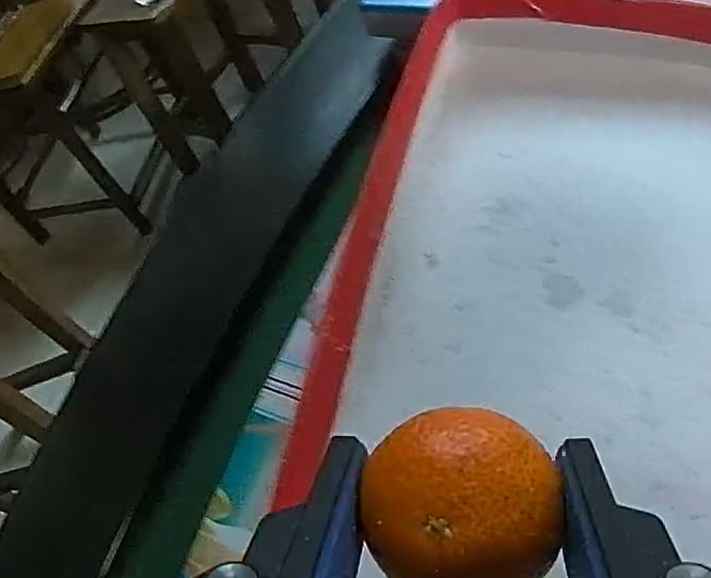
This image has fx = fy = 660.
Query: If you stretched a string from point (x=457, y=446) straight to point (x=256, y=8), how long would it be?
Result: 151.8cm
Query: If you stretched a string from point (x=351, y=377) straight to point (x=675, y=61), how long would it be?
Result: 17.7cm
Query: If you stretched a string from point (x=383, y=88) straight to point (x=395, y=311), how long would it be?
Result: 12.6cm
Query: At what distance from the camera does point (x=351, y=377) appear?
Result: 19.9cm
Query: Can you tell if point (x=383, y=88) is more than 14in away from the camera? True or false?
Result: false
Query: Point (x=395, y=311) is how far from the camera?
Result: 21.1cm
